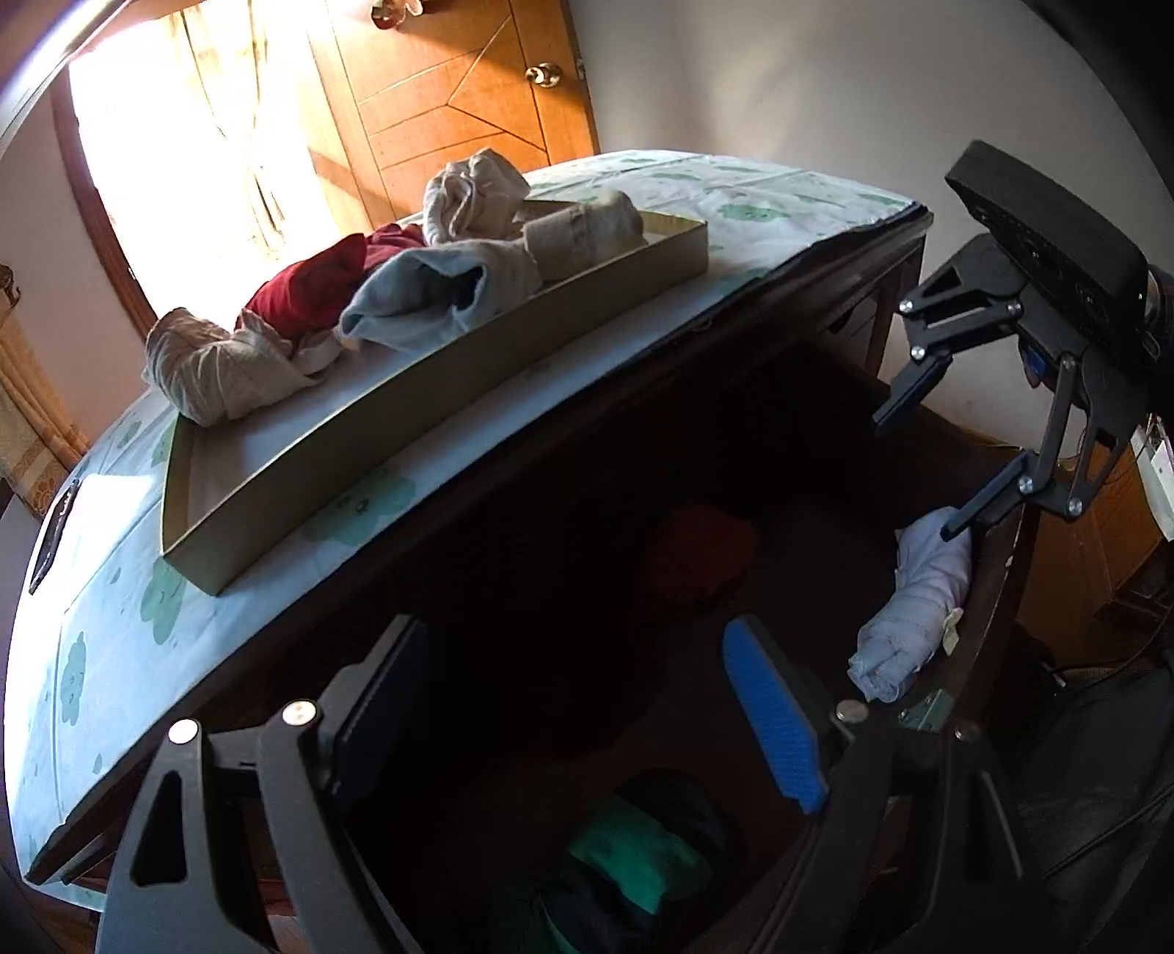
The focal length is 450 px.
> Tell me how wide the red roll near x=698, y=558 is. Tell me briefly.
Probably around 55mm.
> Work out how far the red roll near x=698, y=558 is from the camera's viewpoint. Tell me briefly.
It's about 249mm away.
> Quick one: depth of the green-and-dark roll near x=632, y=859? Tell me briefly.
Approximately 141mm.
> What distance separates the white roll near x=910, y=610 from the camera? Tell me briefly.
I'd estimate 177mm.
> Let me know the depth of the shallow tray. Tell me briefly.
About 160mm.
